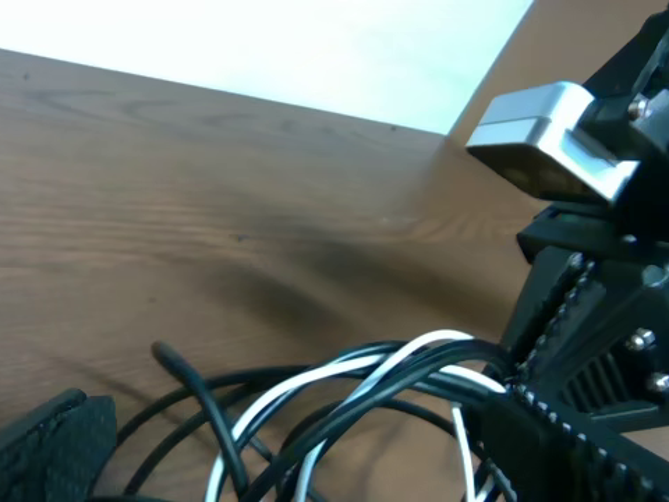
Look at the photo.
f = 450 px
So is the small screw seen at (643, 339) left of the fingers, or right of them?

Right.

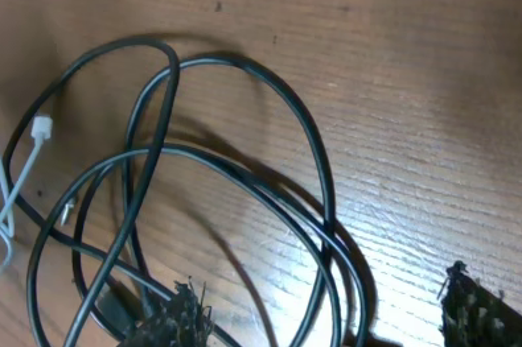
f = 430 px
So is the plug seen at (42, 123) left of the fingers, or right of them?

Left.

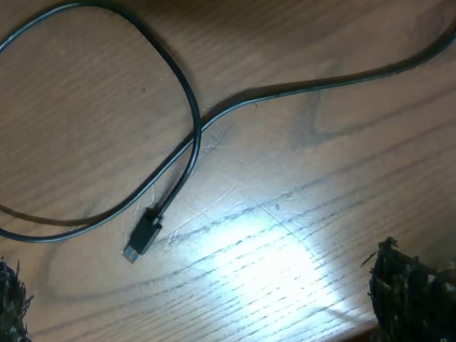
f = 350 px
So is the plug left of the fingers, or right of them?

Left.

